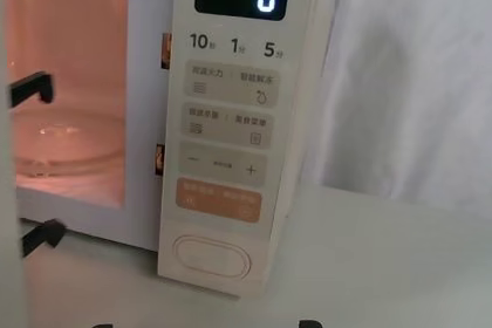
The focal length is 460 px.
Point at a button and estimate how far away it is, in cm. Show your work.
Position in the image: (212, 255)
Opposite edges: (174, 248), (250, 267)
Size in pixels = √((250 − 174)² + (267 − 248)²) = 78 px
Actual size ≈ 5.7 cm
Distance from the camera = focal length × actual size ÷ size in pixels = 460 × 5.7 ÷ 78 = 33.6 cm
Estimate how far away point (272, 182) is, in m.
0.295
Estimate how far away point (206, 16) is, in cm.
26.7
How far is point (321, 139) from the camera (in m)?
0.621
